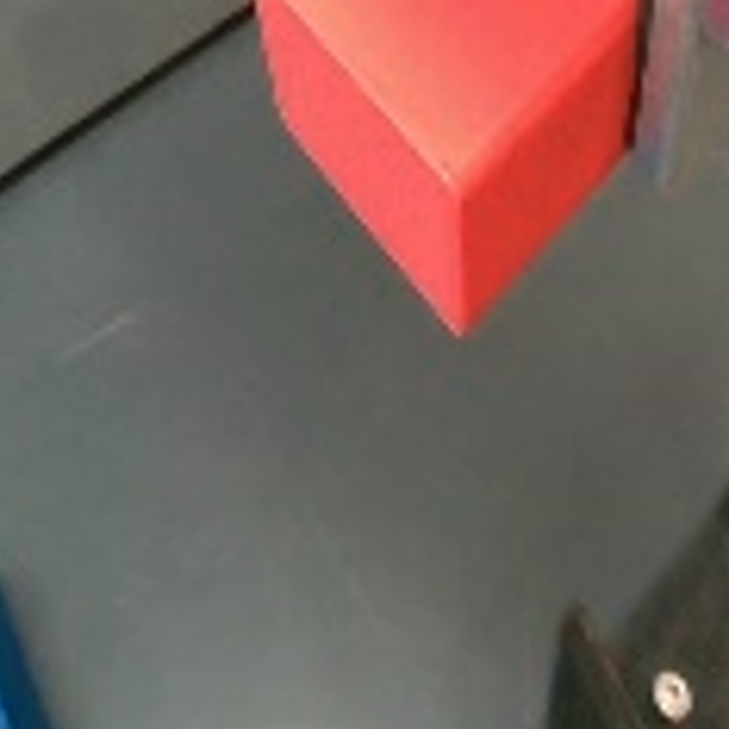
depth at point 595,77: 0.12 m
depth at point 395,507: 0.34 m
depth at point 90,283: 0.38 m
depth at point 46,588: 0.34 m
